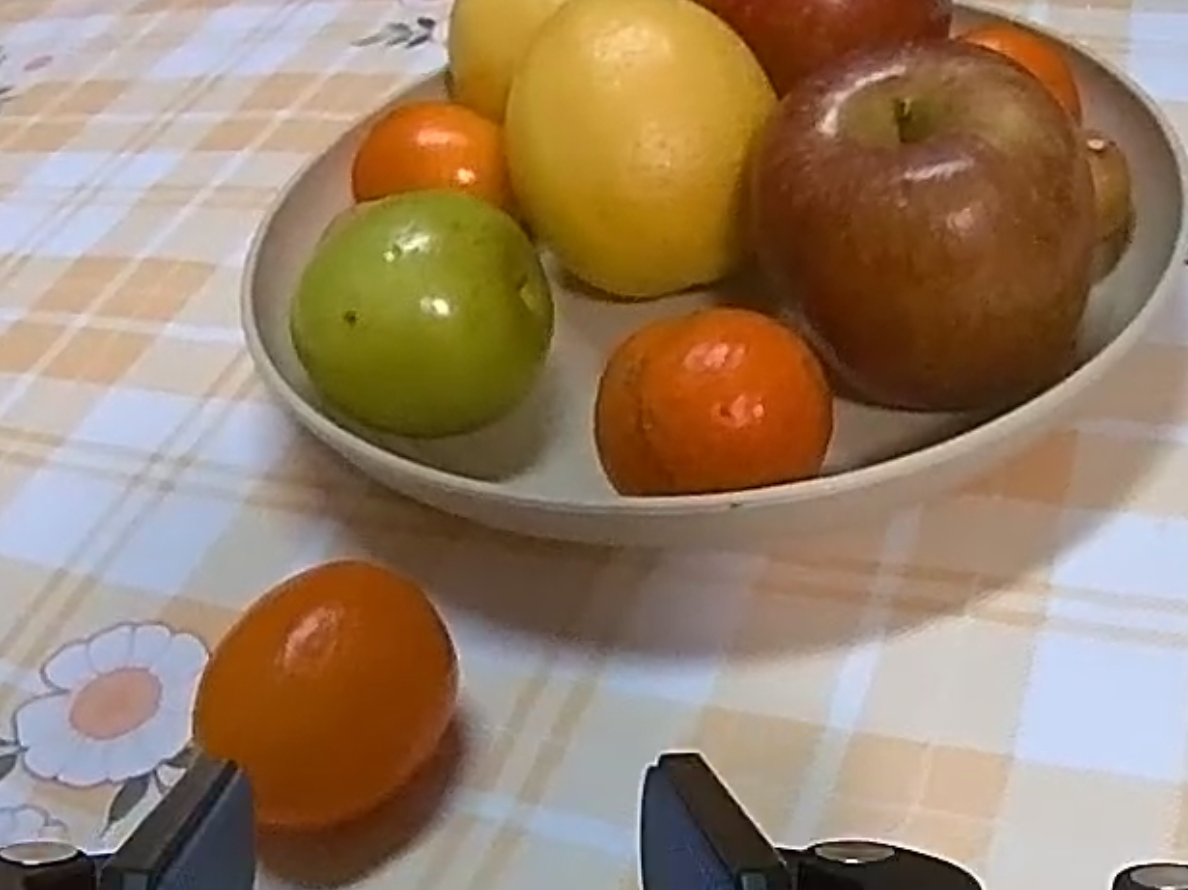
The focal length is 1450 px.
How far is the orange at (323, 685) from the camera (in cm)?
21.5
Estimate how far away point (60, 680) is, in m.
0.259
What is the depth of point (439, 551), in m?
0.263
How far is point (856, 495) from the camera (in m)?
0.213
